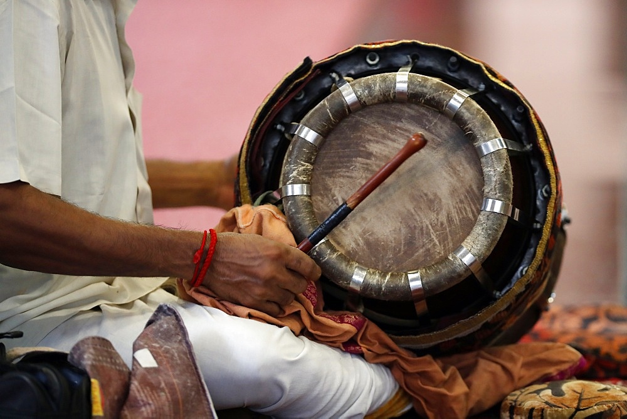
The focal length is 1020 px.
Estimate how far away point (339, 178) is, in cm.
116.2
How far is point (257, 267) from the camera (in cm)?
106.3
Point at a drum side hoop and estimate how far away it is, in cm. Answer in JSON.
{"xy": [424, 98], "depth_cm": 112.5}
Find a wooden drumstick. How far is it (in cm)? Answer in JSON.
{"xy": [363, 192], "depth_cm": 110.5}
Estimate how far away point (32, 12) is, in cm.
101.2
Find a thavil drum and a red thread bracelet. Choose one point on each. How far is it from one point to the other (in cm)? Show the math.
Thavil drum: pixel (432, 206), depth ≈ 113.8 cm
Red thread bracelet: pixel (206, 259), depth ≈ 105.3 cm
Gap in the image plane ≈ 24.8 cm
Depth gap = 113.8 − 105.3 = 8.5 cm
Straight-line distance = √(gap in the image plane² + depth gap²) = √(24.8² + 8.5²) = 26.2 cm
